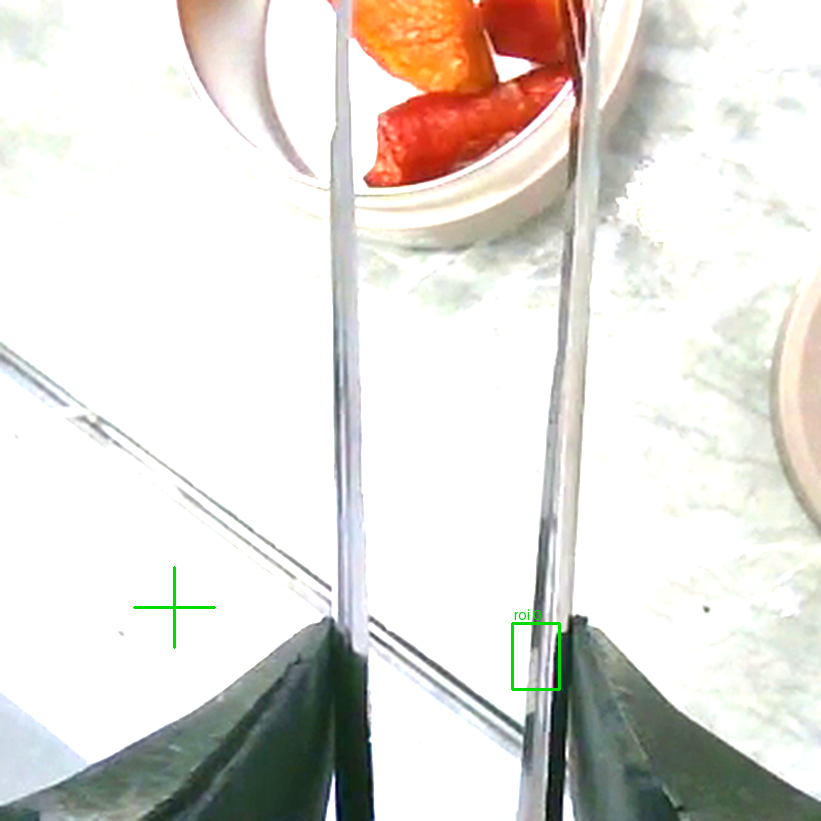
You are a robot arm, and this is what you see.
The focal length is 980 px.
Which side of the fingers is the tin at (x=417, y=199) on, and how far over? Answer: left by 1.2 cm
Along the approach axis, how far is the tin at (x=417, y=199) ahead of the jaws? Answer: about 13.1 cm
